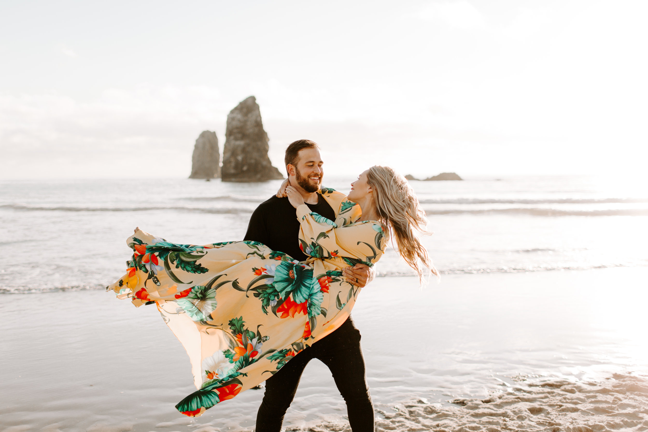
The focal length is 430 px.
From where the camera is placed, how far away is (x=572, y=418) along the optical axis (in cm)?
317

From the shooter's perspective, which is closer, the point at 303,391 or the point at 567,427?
the point at 567,427

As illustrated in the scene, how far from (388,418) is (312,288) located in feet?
4.98

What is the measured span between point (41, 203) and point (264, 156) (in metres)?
38.1

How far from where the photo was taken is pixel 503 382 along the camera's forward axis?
3822mm

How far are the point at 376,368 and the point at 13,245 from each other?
11.0 meters

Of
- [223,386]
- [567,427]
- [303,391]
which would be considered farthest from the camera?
[303,391]

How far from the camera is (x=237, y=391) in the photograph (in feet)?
7.41

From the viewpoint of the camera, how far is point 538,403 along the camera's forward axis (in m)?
3.40

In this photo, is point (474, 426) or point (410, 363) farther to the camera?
point (410, 363)

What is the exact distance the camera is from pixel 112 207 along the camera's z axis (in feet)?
75.7

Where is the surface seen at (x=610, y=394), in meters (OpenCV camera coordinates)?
(2.33, 1.45, 3.54)

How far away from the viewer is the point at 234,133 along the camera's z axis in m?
62.9

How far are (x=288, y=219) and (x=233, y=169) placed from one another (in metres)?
61.2

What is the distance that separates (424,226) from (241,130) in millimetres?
62758

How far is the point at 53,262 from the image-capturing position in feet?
29.8

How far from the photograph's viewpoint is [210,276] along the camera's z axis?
96.7 inches

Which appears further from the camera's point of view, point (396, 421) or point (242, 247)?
point (396, 421)

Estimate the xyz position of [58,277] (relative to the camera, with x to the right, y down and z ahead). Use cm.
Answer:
(-482, 111, 789)

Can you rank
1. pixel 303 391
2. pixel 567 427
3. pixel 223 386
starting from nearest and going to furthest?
pixel 223 386 → pixel 567 427 → pixel 303 391

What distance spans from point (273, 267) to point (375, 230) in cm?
61

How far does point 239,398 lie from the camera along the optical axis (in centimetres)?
363

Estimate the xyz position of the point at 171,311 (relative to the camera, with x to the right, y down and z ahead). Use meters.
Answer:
(-0.91, 0.57, 2.58)
